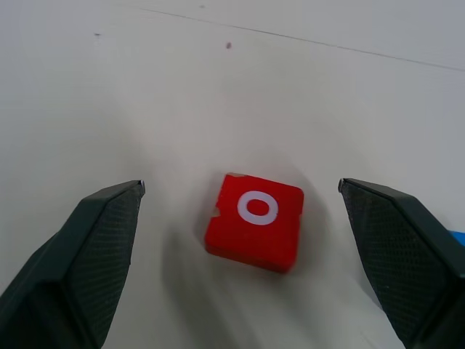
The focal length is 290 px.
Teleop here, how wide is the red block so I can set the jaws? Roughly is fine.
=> 3 centimeters
